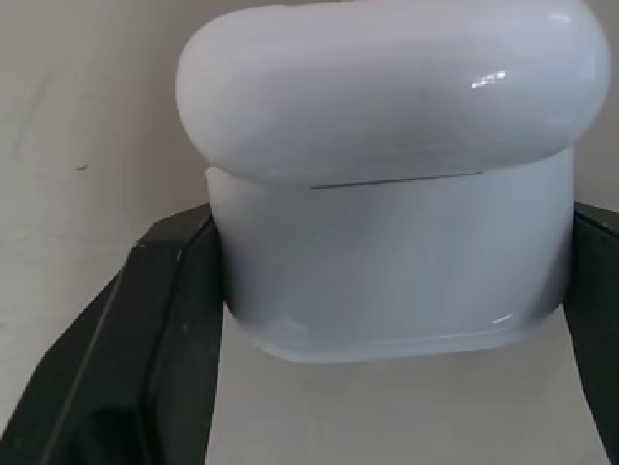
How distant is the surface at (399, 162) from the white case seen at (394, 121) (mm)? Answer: 5 millimetres
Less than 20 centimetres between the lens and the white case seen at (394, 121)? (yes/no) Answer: Yes
